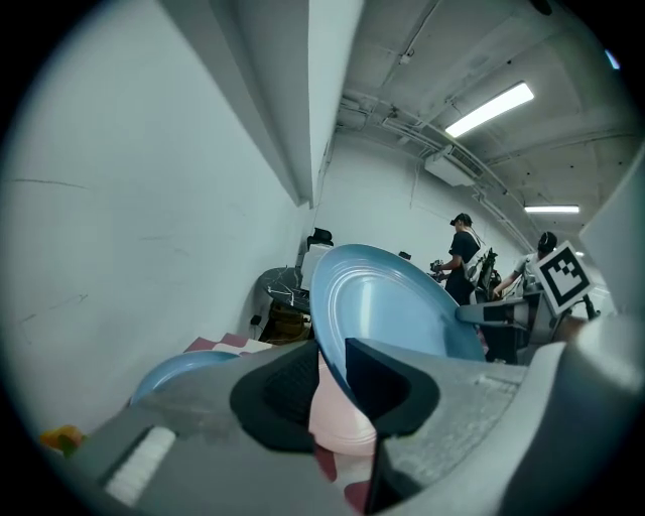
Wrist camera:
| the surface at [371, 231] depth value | 259.8 cm. |
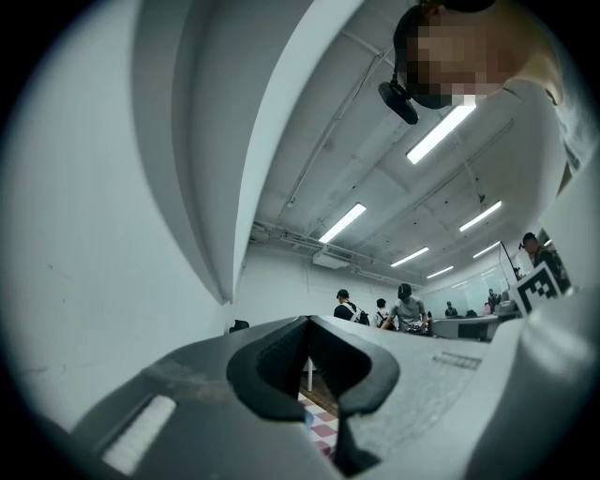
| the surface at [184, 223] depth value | 38.8 cm. |
